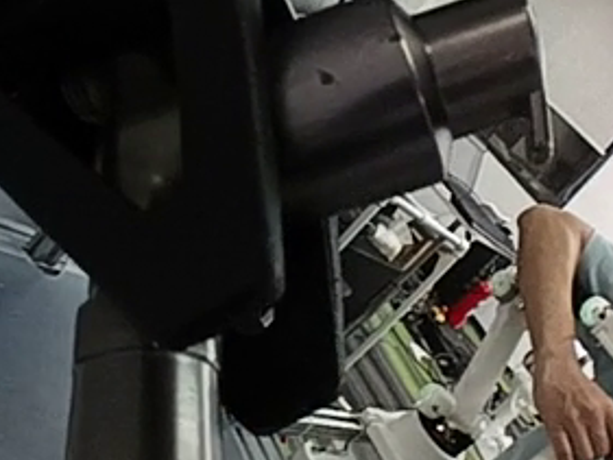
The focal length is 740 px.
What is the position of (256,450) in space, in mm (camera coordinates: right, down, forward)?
(-51, 257, 844)

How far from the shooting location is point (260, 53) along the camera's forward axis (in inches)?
3.58

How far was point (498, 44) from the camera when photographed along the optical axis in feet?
0.304

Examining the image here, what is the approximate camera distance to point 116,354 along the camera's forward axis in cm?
8.6

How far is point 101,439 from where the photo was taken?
0.081m

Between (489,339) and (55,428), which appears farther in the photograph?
(489,339)

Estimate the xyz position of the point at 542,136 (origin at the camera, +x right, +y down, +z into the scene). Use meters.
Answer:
(0.032, -0.012, 0.097)

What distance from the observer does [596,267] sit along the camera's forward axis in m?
0.996

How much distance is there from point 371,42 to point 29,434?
1.958 ft

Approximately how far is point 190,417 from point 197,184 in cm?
2.7

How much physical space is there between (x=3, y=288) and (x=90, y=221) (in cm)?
68.6

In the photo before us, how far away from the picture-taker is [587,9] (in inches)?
195.92

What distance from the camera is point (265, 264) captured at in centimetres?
7.8

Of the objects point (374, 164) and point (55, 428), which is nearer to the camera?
point (374, 164)

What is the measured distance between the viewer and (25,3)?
0.336 feet

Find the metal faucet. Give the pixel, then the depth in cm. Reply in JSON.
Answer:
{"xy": [378, 79], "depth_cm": 9.0}

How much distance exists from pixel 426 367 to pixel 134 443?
3929 mm
